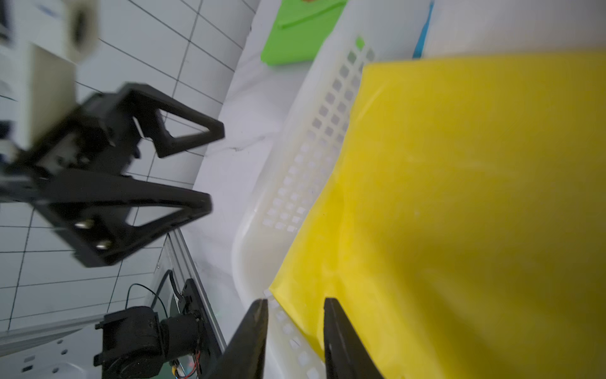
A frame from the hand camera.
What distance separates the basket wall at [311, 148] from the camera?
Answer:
approximately 191 mm
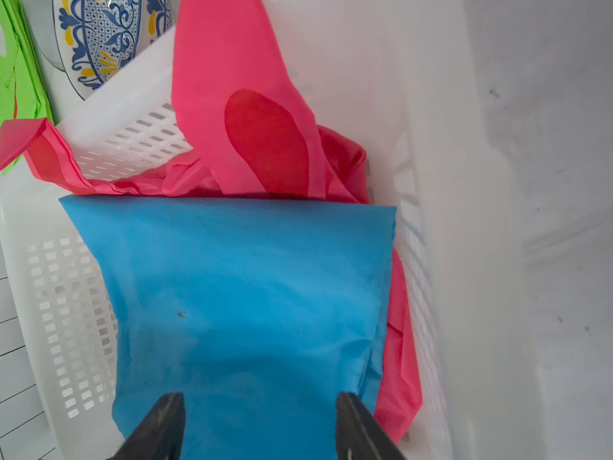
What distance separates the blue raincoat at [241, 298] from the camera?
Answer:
approximately 153 mm
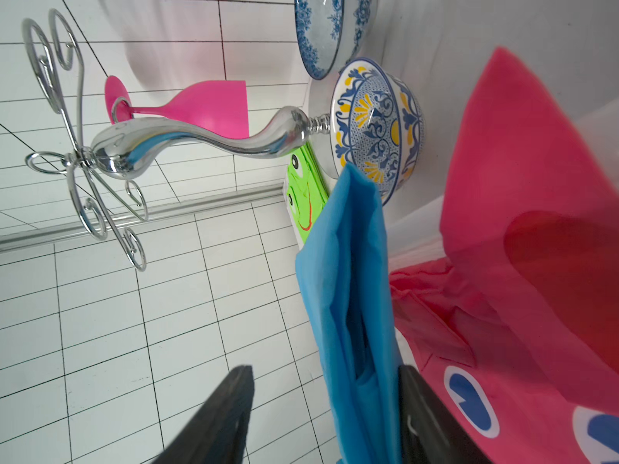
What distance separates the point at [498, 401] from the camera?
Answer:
approximately 190 mm
